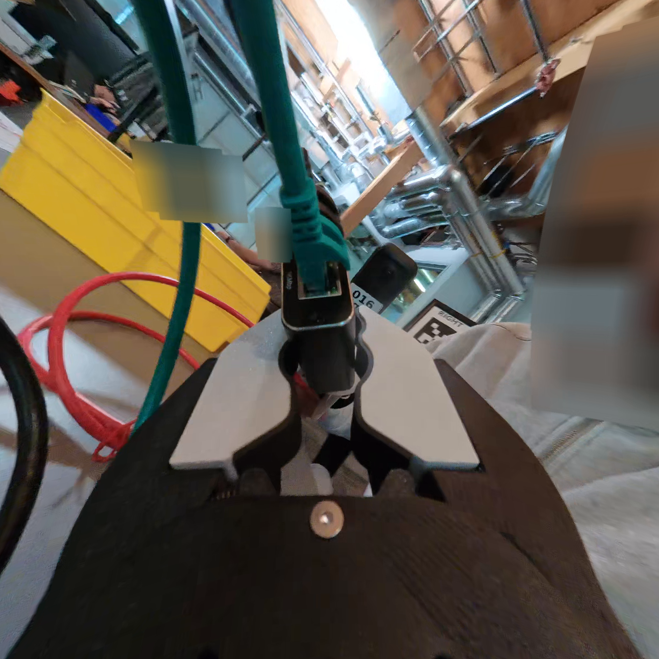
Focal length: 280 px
**Tell me if the spot at pixel (36,257) is nearer to the camera than 0.1m. (yes/no)**
No.

**Camera-to-spot at pixel (39,527) range? A rough figure will do.**
Roughly 0.1m.

**What's the camera's distance to the spot at pixel (284,9)? A rough figure will do.**
Looks like 3.2m.

